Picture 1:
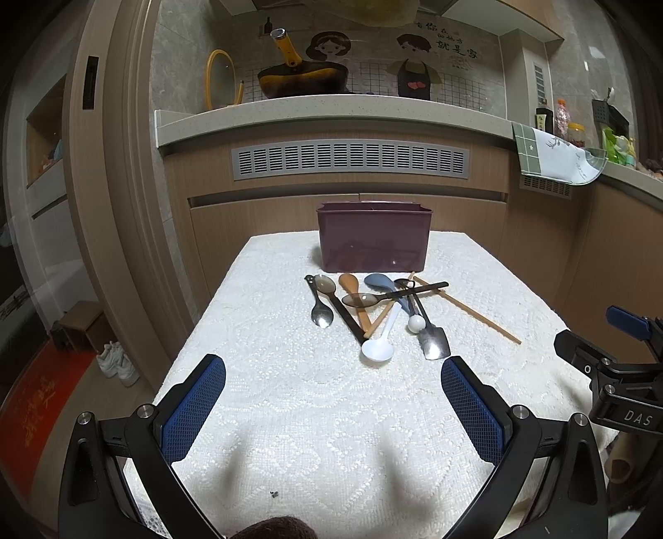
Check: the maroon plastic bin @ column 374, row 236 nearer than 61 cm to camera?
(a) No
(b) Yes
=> b
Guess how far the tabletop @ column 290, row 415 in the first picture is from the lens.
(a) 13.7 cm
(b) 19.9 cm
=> b
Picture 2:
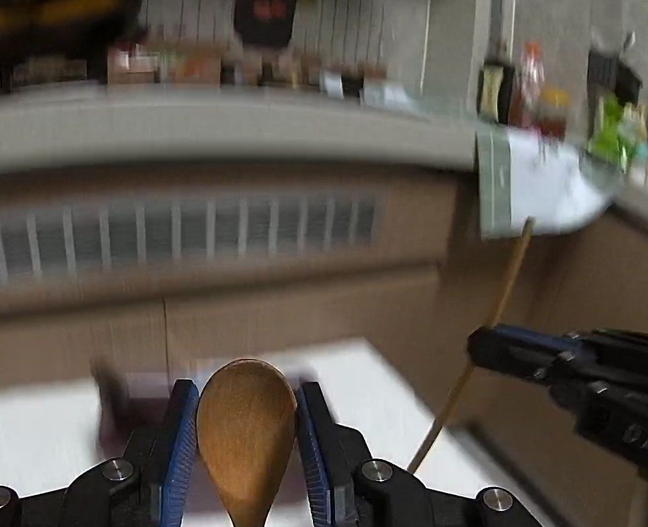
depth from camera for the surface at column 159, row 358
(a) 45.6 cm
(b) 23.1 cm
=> a
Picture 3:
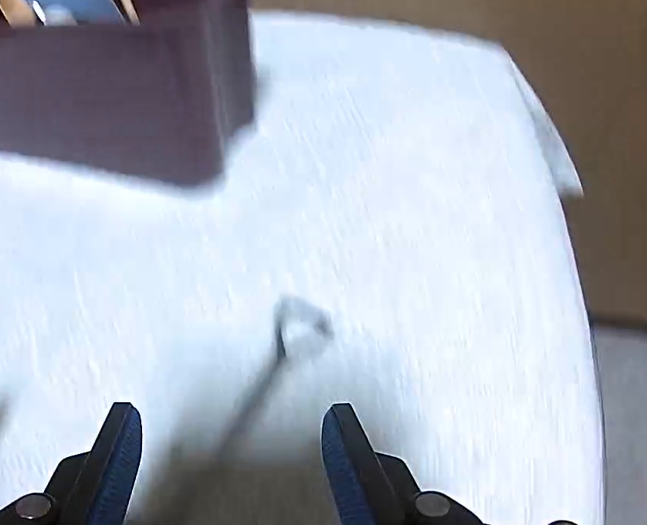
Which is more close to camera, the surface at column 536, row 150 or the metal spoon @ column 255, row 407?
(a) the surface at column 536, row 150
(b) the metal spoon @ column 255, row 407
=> b
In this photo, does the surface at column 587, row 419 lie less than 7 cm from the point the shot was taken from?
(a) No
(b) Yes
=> a
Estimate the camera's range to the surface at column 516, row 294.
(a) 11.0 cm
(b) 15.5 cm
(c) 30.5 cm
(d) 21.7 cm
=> d
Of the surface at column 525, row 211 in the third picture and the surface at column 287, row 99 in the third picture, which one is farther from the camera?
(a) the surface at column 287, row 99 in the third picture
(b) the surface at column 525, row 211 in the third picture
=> a
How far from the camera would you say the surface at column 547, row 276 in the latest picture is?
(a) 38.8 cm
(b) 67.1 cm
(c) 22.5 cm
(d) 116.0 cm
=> c
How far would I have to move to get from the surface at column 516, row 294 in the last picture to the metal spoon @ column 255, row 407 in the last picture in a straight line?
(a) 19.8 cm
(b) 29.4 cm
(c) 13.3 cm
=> c
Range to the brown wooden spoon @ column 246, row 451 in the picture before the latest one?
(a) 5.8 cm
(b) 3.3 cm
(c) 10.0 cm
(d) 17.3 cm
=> c
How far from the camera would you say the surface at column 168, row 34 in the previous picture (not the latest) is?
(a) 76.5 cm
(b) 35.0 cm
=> a
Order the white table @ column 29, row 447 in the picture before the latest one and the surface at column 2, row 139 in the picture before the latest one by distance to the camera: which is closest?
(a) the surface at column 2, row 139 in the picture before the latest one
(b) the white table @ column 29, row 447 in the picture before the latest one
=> a
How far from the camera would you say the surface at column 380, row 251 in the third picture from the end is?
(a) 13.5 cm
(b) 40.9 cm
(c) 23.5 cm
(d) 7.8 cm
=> b
